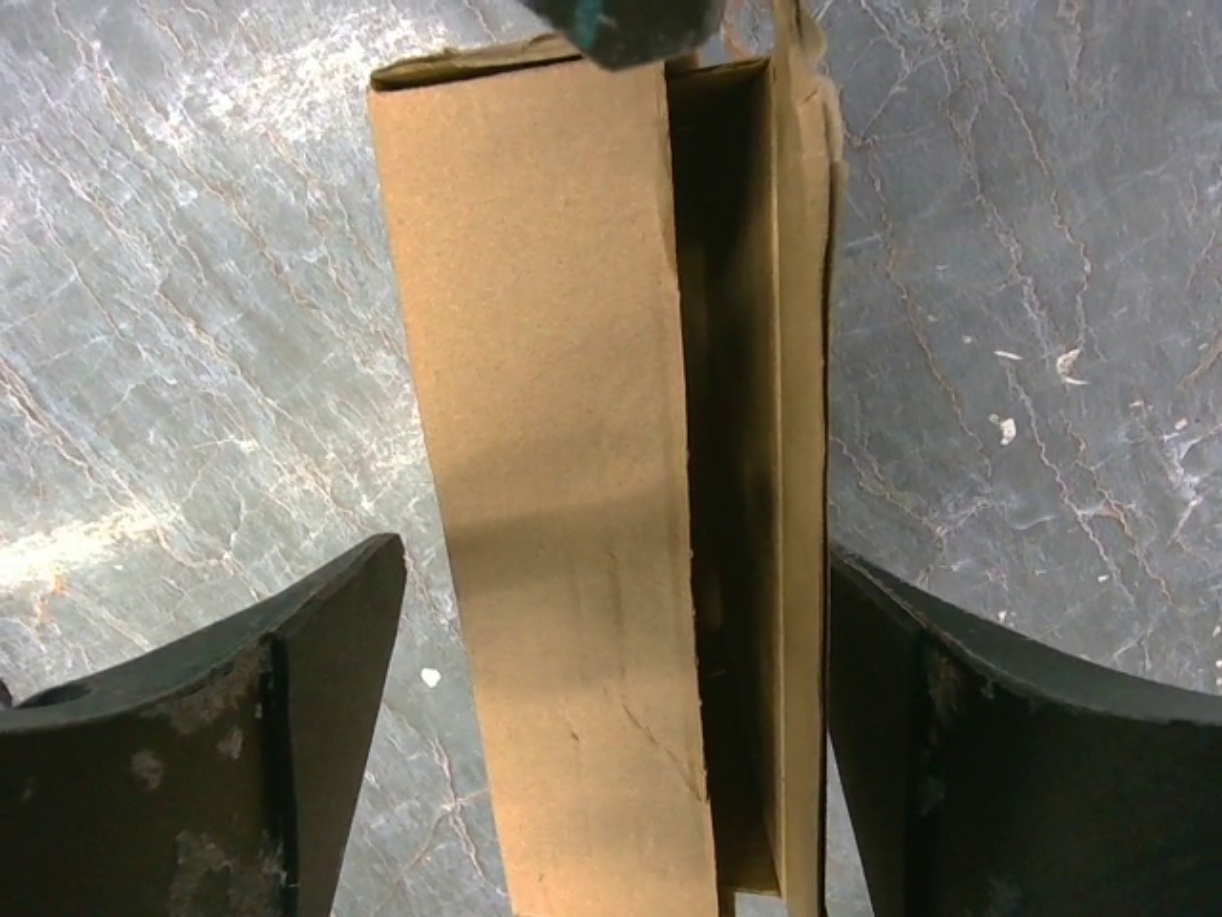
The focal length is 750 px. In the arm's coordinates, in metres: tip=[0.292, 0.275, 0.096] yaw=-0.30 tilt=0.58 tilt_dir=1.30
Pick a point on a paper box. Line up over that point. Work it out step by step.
Paper box: at (545, 478)
Going straight down, the gripper lands at: (596, 551)
Offset right in the picture ~ -0.009 m
Offset up in the picture ~ 0.019 m
Picture right, in the arm's axes = (cos(yaw), sin(yaw)) = (cos(-0.30), sin(-0.30)) = (0.955, -0.296)
Picture up, in the arm's axes = (-sin(yaw), cos(yaw)) = (0.296, 0.955)
Move = offset right * picture right + offset up * picture up = -0.009 * (0.955, -0.296) + 0.019 * (0.296, 0.955) = (-0.003, 0.021) m
Goal = tip + move = (0.292, 0.275) + (-0.003, 0.021) = (0.289, 0.296) m
Length of the move = sqrt((-0.003)**2 + 0.021**2) = 0.021 m
Lined up already (within 0.02 m)? 0.021 >= 0.02, so no
